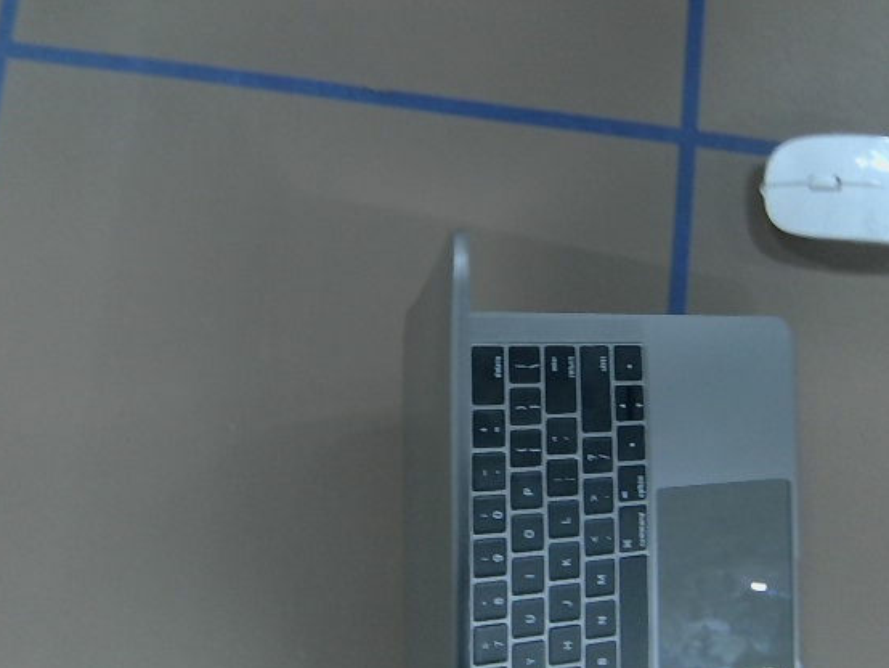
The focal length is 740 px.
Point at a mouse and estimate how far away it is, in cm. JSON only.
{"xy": [833, 187], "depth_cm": 40.0}
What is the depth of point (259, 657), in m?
0.39
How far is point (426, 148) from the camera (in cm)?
42.5
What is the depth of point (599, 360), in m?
0.39
